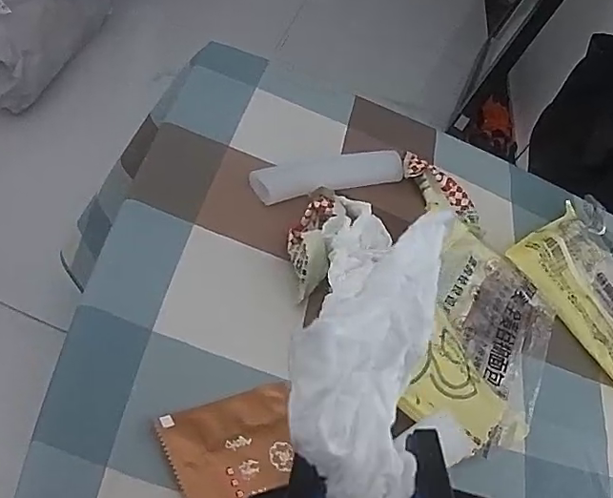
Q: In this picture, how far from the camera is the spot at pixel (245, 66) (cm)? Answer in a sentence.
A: The camera is separated from the spot at pixel (245, 66) by 37.8 cm.
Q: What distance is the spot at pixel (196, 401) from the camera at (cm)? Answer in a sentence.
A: The estimated depth of the spot at pixel (196, 401) from the camera is 22.9 cm.
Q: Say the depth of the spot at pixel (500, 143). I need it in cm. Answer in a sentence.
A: The spot at pixel (500, 143) appears at a camera distance of 116.8 cm.
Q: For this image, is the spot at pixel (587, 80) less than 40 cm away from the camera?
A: No
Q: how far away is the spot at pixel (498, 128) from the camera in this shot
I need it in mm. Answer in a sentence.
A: From the lens, the spot at pixel (498, 128) is about 1198 mm away.
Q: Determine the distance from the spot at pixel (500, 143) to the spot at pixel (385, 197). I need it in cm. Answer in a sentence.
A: The segment joining the spot at pixel (500, 143) and the spot at pixel (385, 197) has a length of 91.5 cm.
